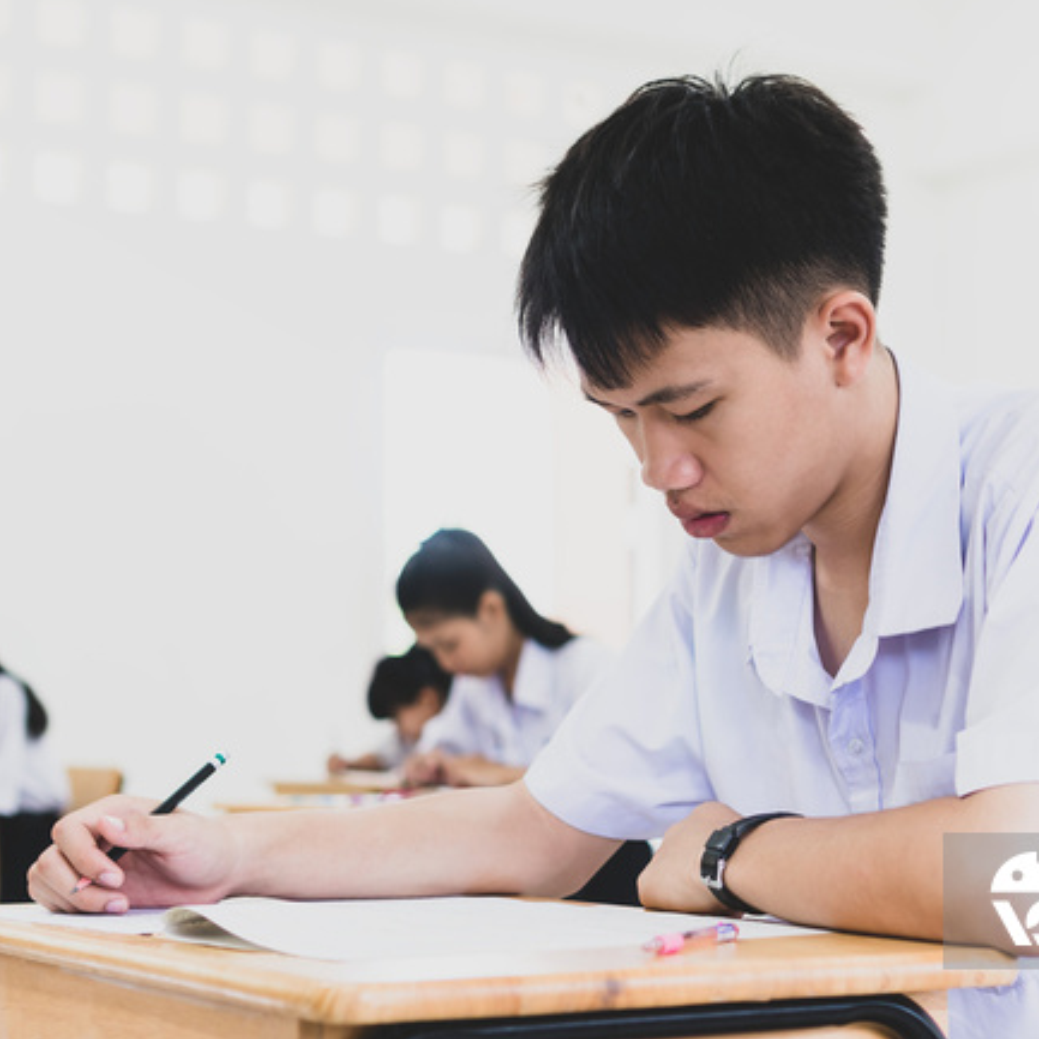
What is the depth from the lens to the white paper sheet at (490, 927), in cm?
100.9
